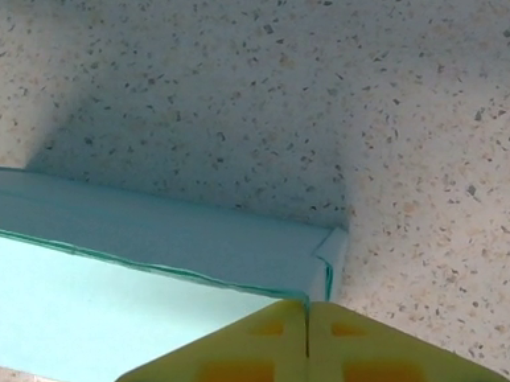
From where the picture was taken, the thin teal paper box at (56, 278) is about 12 centimetres away.
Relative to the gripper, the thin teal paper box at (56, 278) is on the left.
